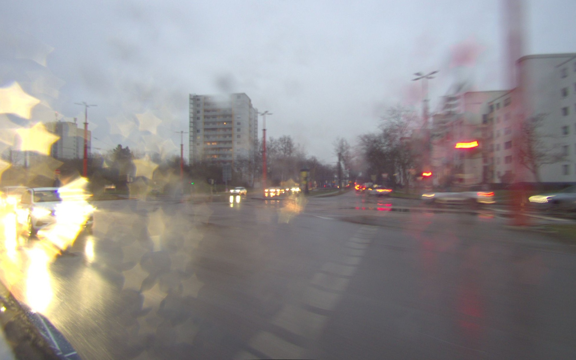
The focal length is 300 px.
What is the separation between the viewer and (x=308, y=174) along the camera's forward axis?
173ft

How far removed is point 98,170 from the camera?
62.8 meters

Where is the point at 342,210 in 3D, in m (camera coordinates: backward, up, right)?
(-17.78, -1.84, 3.47)

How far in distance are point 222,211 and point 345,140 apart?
181ft

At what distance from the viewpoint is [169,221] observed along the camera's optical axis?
12.8 meters

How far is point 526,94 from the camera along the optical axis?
9.16 metres

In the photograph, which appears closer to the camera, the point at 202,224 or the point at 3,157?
the point at 202,224

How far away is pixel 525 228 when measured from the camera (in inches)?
353

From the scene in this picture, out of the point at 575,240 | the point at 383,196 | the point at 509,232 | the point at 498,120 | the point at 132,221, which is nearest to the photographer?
the point at 575,240

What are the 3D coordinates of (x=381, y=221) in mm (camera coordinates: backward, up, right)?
(-11532, -1580, 3782)

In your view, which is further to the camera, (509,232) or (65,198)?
(65,198)

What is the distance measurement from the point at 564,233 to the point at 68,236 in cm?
1386

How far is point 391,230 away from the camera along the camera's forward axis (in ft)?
30.6

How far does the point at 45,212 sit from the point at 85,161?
3525 cm

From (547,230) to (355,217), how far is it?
243 inches

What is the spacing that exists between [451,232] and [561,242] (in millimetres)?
2383

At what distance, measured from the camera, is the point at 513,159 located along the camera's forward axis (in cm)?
923

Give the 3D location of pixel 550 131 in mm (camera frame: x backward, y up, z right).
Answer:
(-45165, 7005, 40333)

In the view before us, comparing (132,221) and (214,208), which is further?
(214,208)

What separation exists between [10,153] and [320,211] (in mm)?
61072

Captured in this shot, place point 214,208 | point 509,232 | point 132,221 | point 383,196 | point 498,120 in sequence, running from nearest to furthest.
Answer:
point 509,232 → point 132,221 → point 214,208 → point 383,196 → point 498,120

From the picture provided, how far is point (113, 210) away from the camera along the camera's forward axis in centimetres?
1932

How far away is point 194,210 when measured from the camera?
1884 centimetres
